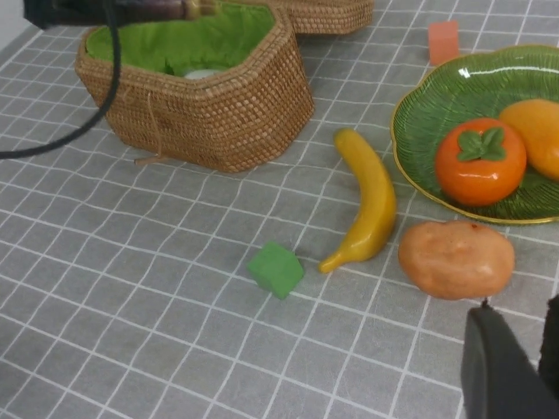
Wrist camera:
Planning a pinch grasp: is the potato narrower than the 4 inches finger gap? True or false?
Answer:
true
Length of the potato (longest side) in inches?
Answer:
3.7 inches
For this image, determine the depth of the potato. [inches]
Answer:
16.8 inches
